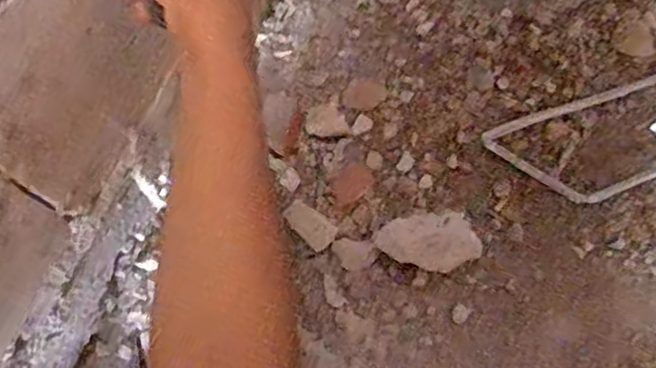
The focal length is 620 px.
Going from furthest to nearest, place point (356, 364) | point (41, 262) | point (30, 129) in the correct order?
1. point (356, 364)
2. point (41, 262)
3. point (30, 129)

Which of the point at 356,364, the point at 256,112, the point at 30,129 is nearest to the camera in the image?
the point at 30,129

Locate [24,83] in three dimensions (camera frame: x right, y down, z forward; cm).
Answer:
(-20.2, -6.7, 43.5)

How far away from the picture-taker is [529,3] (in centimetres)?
78.8

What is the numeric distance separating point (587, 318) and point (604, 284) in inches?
1.80

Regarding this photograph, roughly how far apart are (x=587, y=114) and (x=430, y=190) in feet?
0.720

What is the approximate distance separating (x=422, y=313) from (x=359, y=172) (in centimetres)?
18.4

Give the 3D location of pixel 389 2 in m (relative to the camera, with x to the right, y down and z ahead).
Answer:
(0.081, -0.233, 0.802)

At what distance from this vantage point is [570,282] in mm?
705

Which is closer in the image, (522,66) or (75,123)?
(75,123)

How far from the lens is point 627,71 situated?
0.752 metres

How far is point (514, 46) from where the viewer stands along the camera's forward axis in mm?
773

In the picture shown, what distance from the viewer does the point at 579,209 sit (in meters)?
0.708

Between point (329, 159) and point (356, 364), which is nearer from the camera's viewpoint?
point (356, 364)

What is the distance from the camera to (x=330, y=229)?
70.7 centimetres

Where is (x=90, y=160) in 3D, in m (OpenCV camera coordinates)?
(-0.197, -0.019, 0.533)

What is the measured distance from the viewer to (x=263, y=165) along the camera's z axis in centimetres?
71.2

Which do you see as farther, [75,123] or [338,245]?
[338,245]

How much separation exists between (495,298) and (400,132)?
229 millimetres

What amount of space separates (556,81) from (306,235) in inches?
14.37

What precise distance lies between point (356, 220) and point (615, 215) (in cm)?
30.6

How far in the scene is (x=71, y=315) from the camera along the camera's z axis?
0.607 m

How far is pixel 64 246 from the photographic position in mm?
547
